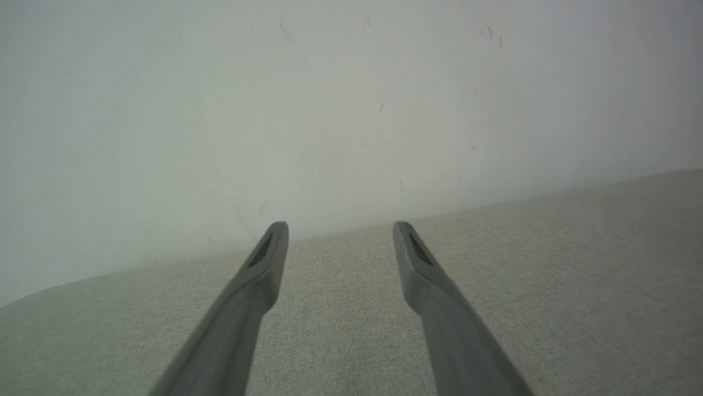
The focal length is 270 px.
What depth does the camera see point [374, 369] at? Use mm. Point [374, 369] sits about 149 millimeters away.
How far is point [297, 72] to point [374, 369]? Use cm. Approximately 33.9 centimeters.
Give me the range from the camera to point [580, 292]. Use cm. Approximately 18.1 centimeters.
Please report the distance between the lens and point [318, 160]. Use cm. About 41.0 centimeters from the camera.
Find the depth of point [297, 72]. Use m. Maybe 0.354 meters.
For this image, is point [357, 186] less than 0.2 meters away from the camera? nope
